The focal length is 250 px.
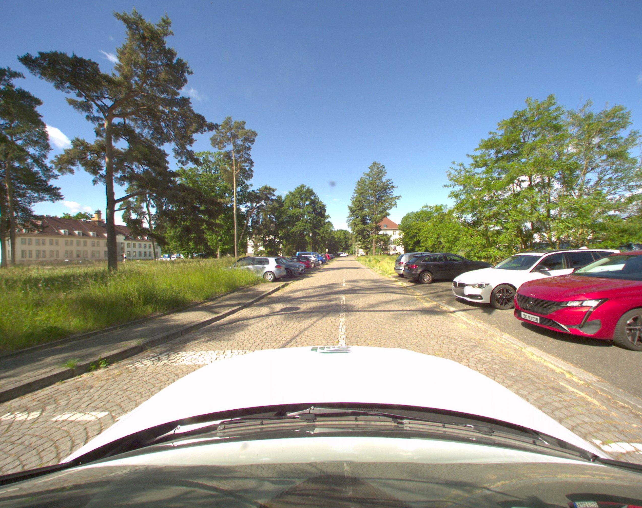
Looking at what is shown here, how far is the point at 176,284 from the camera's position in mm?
8047

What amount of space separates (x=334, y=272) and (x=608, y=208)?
17.6 m

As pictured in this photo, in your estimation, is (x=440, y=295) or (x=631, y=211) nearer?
(x=440, y=295)

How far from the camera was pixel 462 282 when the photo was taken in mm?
6923

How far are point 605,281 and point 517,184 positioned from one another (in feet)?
49.3

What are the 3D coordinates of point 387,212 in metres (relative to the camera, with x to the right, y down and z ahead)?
(19.68, -11.95, 71.75)

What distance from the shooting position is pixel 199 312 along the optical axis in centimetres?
691

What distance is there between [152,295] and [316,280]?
358 inches

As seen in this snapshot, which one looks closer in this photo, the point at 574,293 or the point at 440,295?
the point at 574,293

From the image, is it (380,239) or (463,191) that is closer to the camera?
(463,191)

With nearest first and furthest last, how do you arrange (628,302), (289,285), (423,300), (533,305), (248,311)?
(628,302) → (533,305) → (248,311) → (423,300) → (289,285)

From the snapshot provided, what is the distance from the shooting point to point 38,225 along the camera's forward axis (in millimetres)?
40089

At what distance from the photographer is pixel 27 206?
1537 inches

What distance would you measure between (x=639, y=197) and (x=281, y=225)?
70.9m

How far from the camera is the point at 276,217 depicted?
74.2 m

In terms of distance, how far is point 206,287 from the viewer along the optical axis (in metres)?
9.16

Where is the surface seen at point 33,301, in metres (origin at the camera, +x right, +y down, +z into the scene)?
(-5.91, 0.96, 5.22)

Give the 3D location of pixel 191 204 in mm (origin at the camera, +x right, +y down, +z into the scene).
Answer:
(-7229, -2731, 13979)

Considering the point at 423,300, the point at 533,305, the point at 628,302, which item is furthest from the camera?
the point at 423,300

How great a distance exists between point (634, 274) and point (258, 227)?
6518 centimetres

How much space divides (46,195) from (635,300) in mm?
61144

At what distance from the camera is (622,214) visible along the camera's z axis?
1421cm

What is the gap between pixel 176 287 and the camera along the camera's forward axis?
7547 millimetres
